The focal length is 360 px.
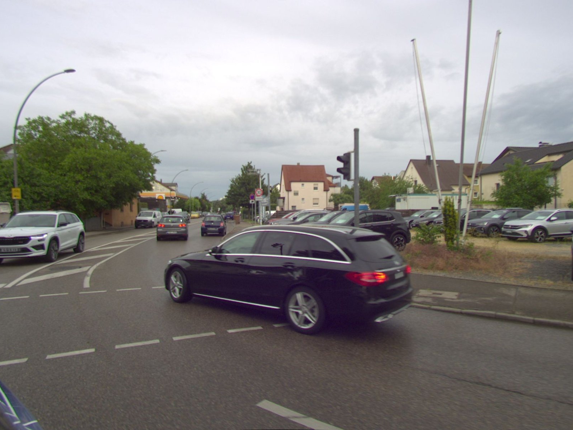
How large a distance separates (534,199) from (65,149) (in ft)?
135

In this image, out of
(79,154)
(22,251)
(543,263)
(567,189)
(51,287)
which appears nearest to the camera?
(51,287)

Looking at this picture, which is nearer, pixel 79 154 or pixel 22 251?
pixel 22 251

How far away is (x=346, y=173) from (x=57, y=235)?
10205 millimetres

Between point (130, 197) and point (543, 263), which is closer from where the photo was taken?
point (543, 263)

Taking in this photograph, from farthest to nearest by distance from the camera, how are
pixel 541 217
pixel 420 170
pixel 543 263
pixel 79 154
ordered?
pixel 420 170
pixel 79 154
pixel 541 217
pixel 543 263

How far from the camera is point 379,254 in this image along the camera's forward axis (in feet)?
14.5

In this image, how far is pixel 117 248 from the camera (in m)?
16.8

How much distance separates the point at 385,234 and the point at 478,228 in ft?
20.7

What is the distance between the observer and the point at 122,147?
109 ft

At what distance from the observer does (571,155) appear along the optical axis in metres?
35.7

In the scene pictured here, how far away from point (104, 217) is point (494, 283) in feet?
124

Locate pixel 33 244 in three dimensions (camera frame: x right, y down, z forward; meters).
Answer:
(-8.29, 0.96, 11.68)

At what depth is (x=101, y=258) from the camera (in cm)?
1280

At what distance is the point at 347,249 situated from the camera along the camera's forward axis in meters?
4.82

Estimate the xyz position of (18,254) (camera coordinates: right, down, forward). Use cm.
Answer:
(-870, 125, 1158)

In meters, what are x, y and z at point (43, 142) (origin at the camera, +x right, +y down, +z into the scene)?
(-19.97, -5.82, 29.20)

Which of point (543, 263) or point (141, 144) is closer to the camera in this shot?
point (543, 263)

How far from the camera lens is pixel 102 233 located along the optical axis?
2868 centimetres

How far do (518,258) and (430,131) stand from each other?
4.59 metres

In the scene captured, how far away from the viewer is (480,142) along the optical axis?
35.9ft

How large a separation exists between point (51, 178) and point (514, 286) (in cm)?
3089

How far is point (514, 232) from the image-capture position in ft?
54.7
